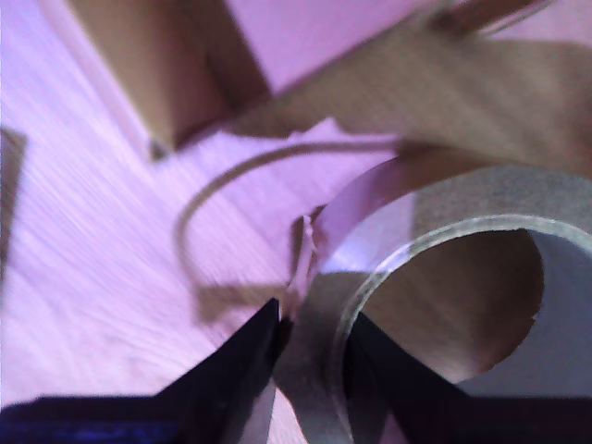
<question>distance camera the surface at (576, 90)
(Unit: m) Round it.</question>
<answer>0.15</answer>
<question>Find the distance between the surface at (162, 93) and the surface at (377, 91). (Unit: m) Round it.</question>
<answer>0.08</answer>
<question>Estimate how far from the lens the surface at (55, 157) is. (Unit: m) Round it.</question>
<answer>0.15</answer>
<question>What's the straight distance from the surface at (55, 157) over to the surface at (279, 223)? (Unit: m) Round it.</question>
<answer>0.08</answer>
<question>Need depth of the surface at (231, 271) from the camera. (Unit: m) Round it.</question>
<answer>0.17</answer>
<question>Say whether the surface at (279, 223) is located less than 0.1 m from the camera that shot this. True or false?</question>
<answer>false</answer>
